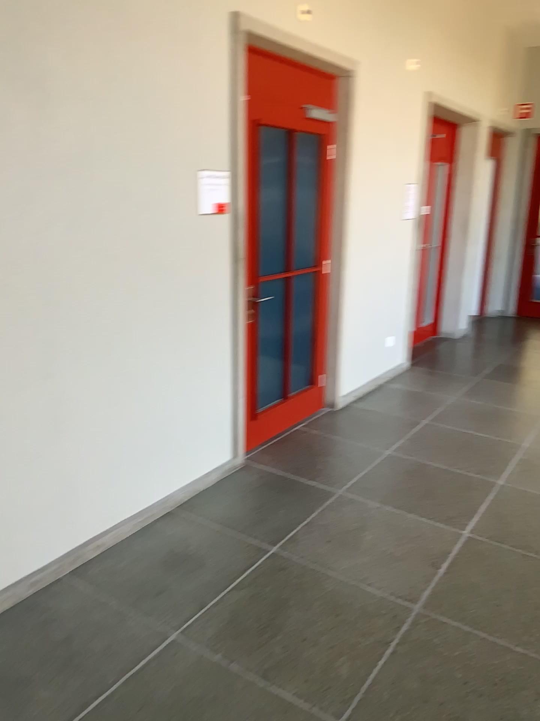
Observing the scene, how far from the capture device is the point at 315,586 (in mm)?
2521

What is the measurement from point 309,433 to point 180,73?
2.40 metres

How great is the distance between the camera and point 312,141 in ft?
13.0

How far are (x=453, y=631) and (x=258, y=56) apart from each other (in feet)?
9.76

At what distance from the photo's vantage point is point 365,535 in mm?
2910

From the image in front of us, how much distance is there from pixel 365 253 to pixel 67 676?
3449 mm

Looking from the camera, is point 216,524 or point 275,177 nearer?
point 216,524

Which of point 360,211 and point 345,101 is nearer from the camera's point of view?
point 345,101

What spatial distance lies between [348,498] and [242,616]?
111 cm

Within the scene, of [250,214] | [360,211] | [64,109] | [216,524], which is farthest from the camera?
[360,211]

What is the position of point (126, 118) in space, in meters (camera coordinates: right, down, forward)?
(-0.60, -0.98, 2.51)

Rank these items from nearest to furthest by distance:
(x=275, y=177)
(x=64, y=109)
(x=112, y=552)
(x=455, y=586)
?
(x=64, y=109) < (x=455, y=586) < (x=112, y=552) < (x=275, y=177)

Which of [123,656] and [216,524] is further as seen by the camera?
[216,524]

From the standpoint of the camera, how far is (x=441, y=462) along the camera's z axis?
373 cm

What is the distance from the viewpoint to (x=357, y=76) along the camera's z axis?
13.4ft

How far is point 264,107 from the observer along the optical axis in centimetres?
339

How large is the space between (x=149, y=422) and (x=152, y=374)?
239 mm

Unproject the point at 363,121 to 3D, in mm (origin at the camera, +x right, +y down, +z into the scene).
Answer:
(665, -1635, 4223)

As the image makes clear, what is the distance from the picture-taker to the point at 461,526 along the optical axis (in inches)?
118

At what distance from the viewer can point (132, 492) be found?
291 centimetres

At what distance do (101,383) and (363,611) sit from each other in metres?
1.45

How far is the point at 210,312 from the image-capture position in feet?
10.5

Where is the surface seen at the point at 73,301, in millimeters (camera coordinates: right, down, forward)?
(-801, -209, 2441)
